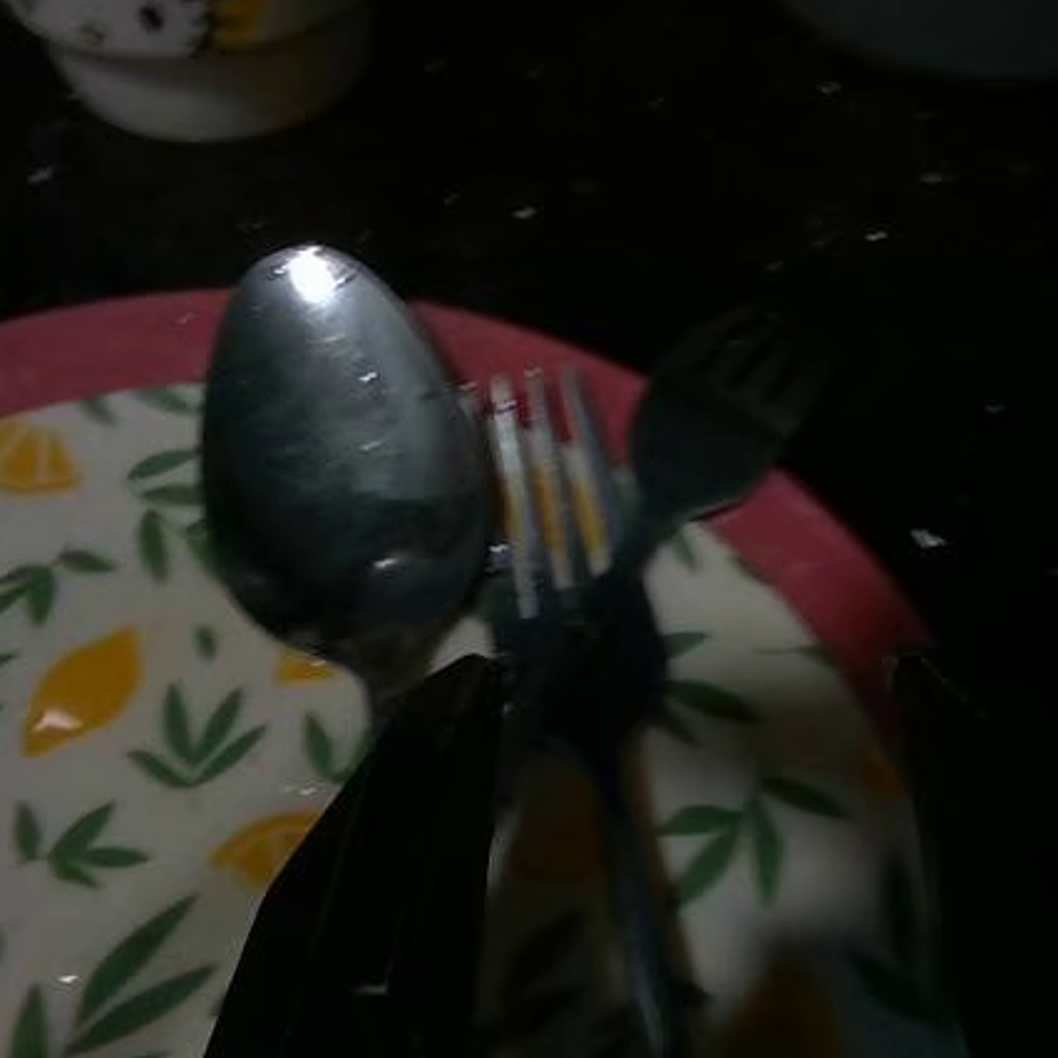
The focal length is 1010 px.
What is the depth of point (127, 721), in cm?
13.4
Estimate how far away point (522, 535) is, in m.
0.150
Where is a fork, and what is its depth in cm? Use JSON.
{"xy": [731, 396], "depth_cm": 16.3}
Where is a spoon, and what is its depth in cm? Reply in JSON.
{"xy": [343, 460], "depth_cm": 13.8}
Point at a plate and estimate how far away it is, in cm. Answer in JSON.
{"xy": [80, 763], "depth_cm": 13.0}
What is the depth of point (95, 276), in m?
0.196
